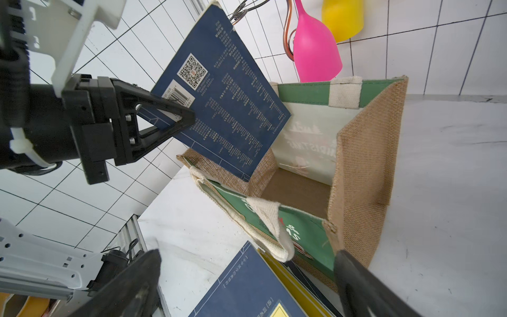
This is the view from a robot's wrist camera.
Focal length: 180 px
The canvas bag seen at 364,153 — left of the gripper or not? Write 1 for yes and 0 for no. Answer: 0
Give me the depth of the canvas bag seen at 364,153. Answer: Approx. 20.4 cm.
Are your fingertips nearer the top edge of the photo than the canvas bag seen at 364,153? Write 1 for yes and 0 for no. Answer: 0.
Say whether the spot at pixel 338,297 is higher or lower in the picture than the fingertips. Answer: Lower.
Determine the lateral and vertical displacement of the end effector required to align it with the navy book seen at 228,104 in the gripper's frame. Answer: Left 2.5 cm; up 4.4 cm.
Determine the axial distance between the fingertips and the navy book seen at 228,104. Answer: Approx. 16.8 cm.
